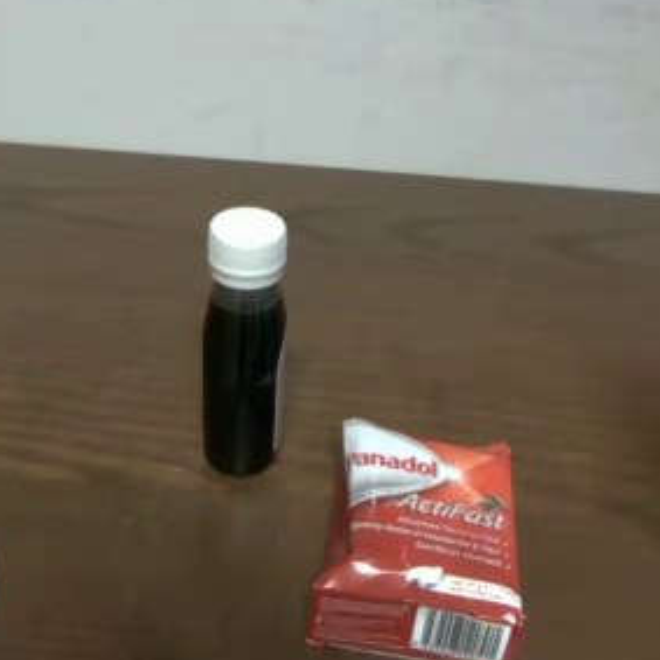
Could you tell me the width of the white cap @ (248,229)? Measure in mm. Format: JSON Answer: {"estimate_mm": 28}
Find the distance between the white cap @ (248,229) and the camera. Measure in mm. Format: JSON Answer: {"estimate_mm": 281}
